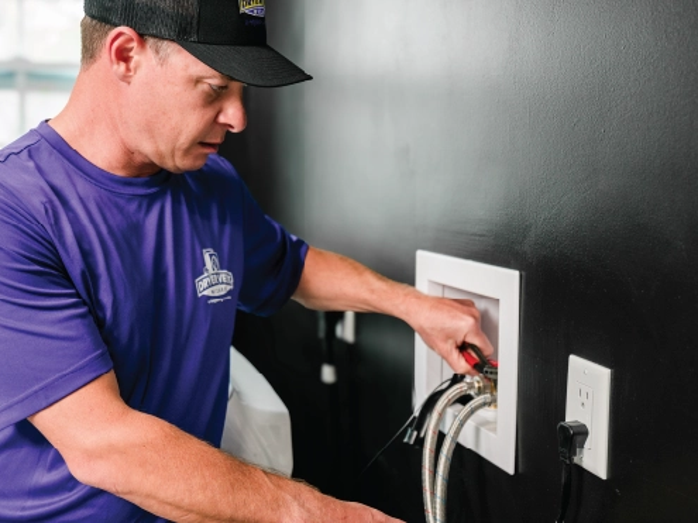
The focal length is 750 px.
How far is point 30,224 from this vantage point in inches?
38.1

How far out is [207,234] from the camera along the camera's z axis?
123cm

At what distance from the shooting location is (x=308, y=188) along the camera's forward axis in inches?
77.2

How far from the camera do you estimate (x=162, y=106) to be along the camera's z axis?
3.39 ft

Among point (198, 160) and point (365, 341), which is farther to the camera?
point (365, 341)

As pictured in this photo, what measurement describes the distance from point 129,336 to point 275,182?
1230 mm

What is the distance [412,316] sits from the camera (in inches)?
48.8

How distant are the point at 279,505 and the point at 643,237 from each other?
0.51m

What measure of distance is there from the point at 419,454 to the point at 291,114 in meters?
1.02

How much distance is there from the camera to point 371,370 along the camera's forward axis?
5.41ft

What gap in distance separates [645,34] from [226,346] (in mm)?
797

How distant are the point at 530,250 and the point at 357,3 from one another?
77 centimetres

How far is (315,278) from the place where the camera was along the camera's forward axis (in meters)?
1.42

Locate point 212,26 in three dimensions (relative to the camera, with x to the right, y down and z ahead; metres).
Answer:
(-0.18, -0.31, 0.99)

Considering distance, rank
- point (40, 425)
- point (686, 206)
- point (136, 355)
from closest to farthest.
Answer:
point (686, 206) < point (40, 425) < point (136, 355)

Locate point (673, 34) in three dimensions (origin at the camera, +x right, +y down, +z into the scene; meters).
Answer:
(0.32, -0.23, 0.77)

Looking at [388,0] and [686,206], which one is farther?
[388,0]

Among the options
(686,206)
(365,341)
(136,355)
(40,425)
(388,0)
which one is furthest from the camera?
(365,341)

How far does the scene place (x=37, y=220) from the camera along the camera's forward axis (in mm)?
985

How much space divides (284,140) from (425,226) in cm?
90

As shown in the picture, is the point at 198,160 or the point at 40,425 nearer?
the point at 40,425

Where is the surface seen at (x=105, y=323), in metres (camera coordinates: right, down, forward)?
(-0.35, 0.09, 1.05)

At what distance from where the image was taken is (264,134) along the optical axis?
2.33 m
